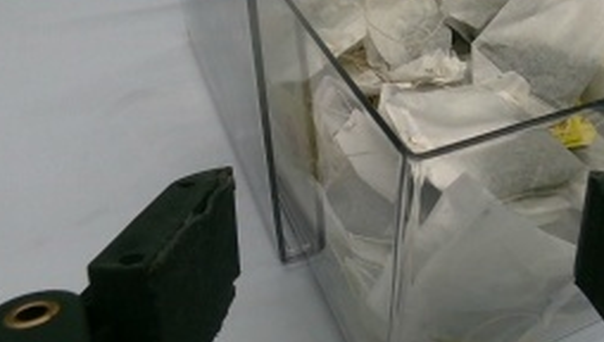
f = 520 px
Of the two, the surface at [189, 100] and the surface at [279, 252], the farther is the surface at [189, 100].
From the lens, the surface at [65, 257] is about 20 cm away.
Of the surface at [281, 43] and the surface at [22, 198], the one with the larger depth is the surface at [22, 198].
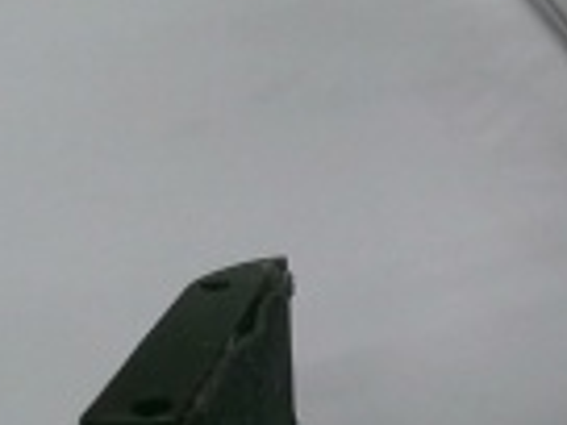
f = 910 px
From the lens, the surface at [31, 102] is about 19 cm away.
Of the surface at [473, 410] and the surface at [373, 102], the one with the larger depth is the surface at [373, 102].
